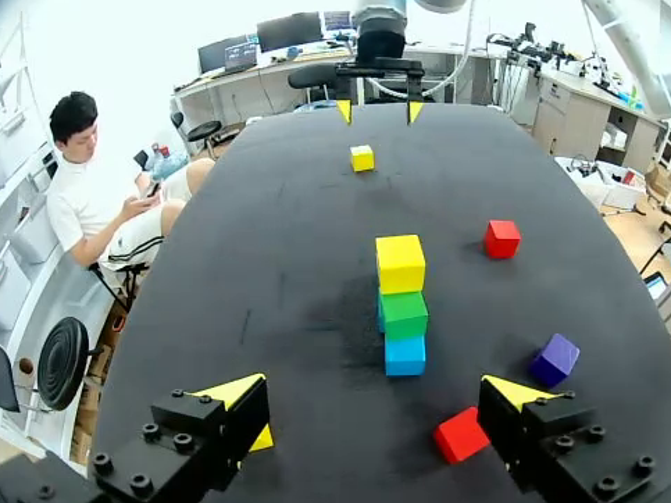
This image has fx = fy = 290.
grip width for the yellow cube at (400, 260): 0.030 m.
grip width for the green cube at (406, 314): 0.031 m.
